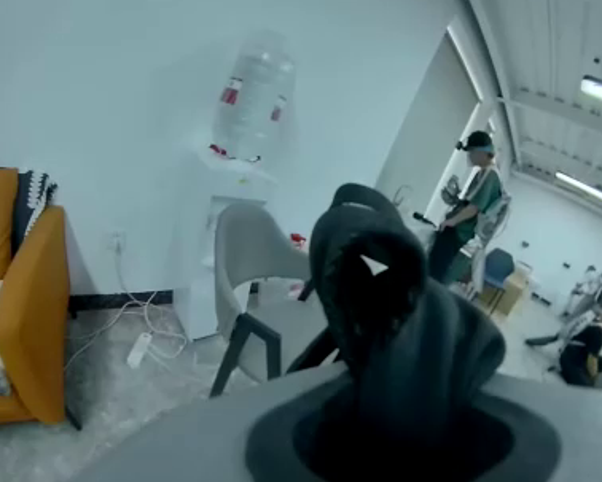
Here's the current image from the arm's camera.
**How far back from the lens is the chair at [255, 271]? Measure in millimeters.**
about 917 mm

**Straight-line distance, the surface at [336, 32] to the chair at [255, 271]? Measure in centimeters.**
about 124.8 cm

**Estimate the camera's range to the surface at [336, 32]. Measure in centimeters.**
about 104.0 cm

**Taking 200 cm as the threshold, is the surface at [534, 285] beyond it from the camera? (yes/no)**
yes

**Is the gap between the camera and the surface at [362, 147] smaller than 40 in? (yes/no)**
no

